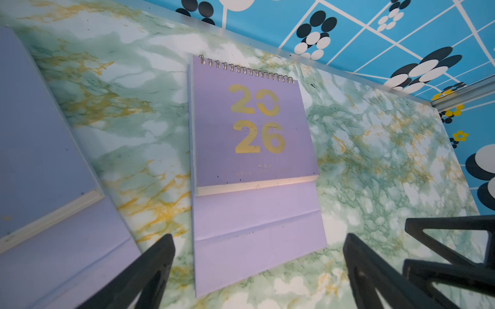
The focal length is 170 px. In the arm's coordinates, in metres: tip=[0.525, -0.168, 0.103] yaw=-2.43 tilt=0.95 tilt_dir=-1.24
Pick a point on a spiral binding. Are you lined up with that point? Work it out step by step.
Spiral binding: pixel (238, 69)
Going straight down, the gripper lands at: (216, 234)
Error right in the image ≈ 0.008 m
Error up in the image ≈ 0.175 m
Image right, in the arm's axes = (cos(yaw), sin(yaw)) = (cos(-2.43), sin(-2.43)) = (-0.757, -0.653)
Image up, in the arm's axes = (-sin(yaw), cos(yaw)) = (0.653, -0.757)
Move = error right × image right + error up × image up = 0.008 × (-0.757, -0.653) + 0.175 × (0.653, -0.757) = (0.108, -0.138) m
Goal = tip + move = (0.525, -0.168) + (0.108, -0.138) = (0.633, -0.306) m
Distance to move = √(0.108² + (-0.138)²) = 0.175 m
Lined up (within 0.02 m)? 0.175 ≥ 0.02, so no
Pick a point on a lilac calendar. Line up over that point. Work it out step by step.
Lilac calendar: pixel (253, 144)
Going straight down, the gripper lands at: (216, 234)
Error right in the image ≈ 0.031 m
Error up in the image ≈ 0.085 m
Image right, in the arm's axes = (cos(yaw), sin(yaw)) = (cos(-2.43), sin(-2.43)) = (-0.757, -0.653)
Image up, in the arm's axes = (-sin(yaw), cos(yaw)) = (0.653, -0.757)
Move = error right × image right + error up × image up = 0.031 × (-0.757, -0.653) + 0.085 × (0.653, -0.757) = (0.032, -0.085) m
Goal = tip + move = (0.525, -0.168) + (0.032, -0.085) = (0.557, -0.253) m
Distance to move = √(0.032² + (-0.085)²) = 0.091 m
Lined up already (within 0.02 m)? 0.091 ≥ 0.02, so no
